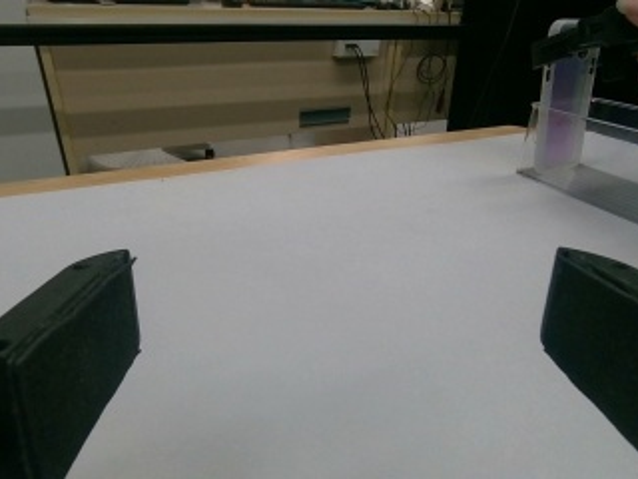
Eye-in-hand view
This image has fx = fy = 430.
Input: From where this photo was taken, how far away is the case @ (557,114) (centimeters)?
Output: 43.7
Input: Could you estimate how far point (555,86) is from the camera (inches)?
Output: 17.2
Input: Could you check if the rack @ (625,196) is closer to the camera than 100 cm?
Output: Yes.
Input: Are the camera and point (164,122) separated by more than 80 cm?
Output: Yes.
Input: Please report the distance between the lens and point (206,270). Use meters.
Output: 0.287
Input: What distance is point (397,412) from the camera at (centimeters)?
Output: 19.6
